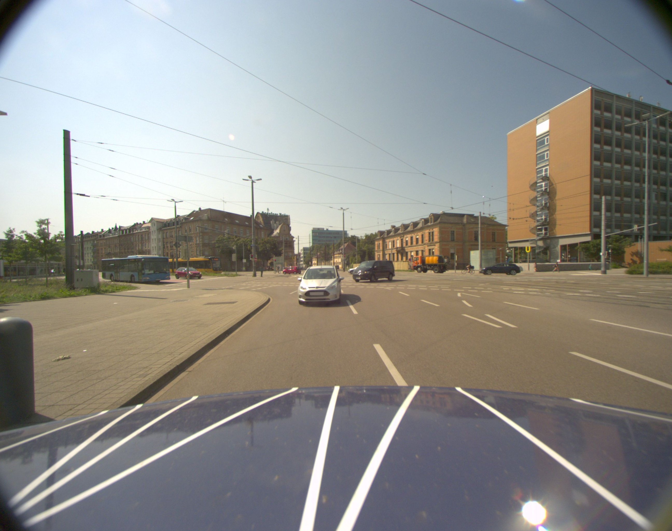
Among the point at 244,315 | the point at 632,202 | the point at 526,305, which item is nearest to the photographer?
the point at 244,315

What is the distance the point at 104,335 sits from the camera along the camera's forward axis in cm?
596

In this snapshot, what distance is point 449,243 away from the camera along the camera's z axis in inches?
2175

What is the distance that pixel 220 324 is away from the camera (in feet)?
22.1

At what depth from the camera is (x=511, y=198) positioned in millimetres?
66283

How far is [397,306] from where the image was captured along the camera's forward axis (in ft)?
30.6

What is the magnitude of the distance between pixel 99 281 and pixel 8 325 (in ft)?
32.8

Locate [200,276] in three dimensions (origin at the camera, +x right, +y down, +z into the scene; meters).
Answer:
(-18.15, 1.04, 31.36)

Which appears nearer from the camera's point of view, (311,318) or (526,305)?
(311,318)

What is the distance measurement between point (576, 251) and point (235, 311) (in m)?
77.0

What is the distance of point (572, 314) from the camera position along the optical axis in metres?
7.51

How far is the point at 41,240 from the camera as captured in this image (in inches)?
734

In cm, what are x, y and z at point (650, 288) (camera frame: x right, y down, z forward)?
(1875, 121, 1413)

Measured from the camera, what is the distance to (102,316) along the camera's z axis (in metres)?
8.41

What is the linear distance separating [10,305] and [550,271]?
58.0 m

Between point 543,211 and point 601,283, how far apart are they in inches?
2115

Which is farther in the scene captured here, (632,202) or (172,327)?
(632,202)

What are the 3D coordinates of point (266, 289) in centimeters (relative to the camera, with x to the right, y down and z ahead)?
(-523, 158, 1730)

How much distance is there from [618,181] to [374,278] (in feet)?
233

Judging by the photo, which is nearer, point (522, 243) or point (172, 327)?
point (172, 327)

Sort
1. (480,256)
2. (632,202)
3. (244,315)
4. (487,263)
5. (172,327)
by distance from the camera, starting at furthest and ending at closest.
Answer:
(632,202) > (487,263) > (480,256) > (244,315) > (172,327)

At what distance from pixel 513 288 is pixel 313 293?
13.4 m

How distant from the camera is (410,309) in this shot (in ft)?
27.8
